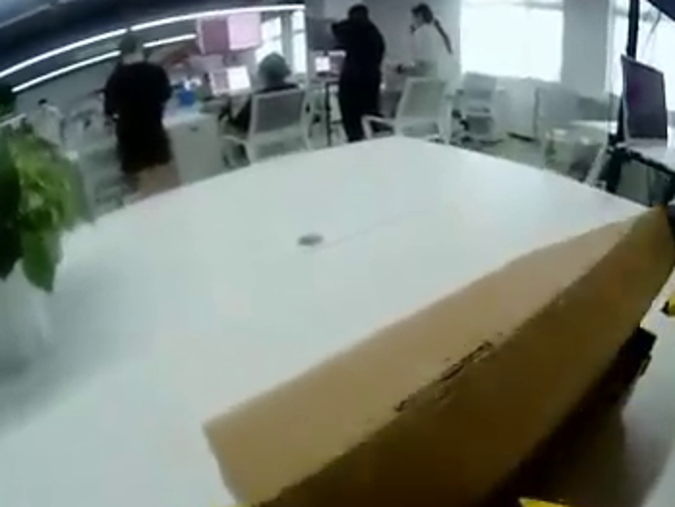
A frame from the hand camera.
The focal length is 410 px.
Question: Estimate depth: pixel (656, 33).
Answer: The depth of pixel (656, 33) is 2978 mm.

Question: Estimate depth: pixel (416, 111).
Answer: The depth of pixel (416, 111) is 2905 mm.

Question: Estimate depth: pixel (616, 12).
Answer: The depth of pixel (616, 12) is 3333 mm.

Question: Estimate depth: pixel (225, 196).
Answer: The depth of pixel (225, 196) is 911 mm.

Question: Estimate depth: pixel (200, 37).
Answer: The depth of pixel (200, 37) is 2895 mm.

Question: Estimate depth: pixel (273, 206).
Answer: The depth of pixel (273, 206) is 816 mm.

